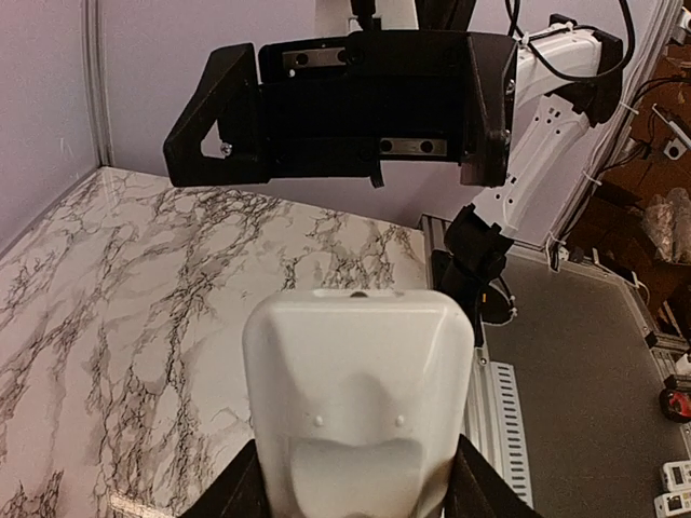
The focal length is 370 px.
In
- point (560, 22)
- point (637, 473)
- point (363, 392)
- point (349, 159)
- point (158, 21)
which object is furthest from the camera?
point (158, 21)

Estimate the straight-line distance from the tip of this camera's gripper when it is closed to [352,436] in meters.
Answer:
0.03

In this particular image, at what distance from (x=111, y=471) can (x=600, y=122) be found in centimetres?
67.2

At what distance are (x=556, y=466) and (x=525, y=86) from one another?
0.43m

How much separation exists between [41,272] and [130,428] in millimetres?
312

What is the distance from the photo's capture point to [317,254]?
57.6 cm

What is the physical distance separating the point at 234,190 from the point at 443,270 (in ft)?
1.35

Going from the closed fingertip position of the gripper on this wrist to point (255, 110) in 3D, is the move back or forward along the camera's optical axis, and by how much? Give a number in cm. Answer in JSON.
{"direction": "forward", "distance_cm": 5.0}

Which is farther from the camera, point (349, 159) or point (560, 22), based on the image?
point (560, 22)

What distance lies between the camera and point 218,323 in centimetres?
43.9

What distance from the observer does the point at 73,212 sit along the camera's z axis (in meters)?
0.53

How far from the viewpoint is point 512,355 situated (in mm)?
489

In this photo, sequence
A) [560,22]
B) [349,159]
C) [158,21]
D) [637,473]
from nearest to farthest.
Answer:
[349,159]
[560,22]
[637,473]
[158,21]

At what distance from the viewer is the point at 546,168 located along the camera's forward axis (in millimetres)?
393

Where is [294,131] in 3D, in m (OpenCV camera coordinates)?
(-0.028, -0.065, 0.166)

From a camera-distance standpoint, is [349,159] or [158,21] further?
[158,21]

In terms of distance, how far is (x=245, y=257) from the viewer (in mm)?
538

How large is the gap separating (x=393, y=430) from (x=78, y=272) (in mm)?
558

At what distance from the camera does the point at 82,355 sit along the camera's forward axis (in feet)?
1.15

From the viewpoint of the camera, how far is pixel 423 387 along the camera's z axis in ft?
0.22

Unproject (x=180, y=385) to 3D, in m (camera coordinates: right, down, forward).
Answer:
(-0.192, 0.133, 0.363)

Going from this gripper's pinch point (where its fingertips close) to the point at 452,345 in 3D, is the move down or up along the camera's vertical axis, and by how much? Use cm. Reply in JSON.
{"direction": "up", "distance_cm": 3.7}

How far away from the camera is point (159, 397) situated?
346 mm

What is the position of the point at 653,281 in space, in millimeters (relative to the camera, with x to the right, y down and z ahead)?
(1644, 78, 1518)

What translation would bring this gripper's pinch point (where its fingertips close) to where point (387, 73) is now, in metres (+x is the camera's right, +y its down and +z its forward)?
(0.014, -0.134, 0.045)

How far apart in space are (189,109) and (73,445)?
380 mm

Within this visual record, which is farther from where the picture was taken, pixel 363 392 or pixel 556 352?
pixel 556 352
